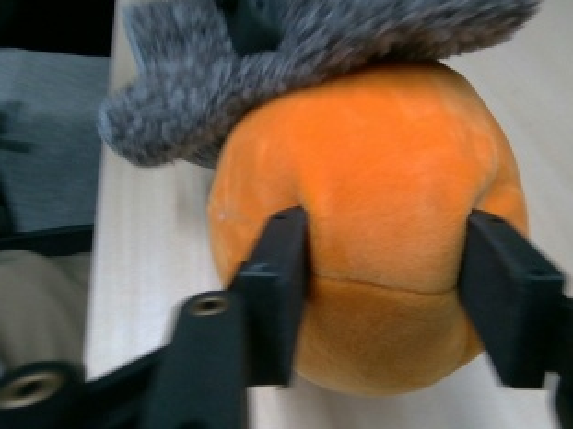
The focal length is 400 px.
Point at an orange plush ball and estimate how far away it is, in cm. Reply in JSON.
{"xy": [374, 148], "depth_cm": 9.4}
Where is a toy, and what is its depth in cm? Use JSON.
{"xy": [338, 127], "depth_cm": 9.8}
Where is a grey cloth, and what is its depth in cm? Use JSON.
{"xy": [354, 26], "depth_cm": 9.6}
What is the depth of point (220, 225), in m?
0.124
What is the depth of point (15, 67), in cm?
131.4
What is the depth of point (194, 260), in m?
0.223
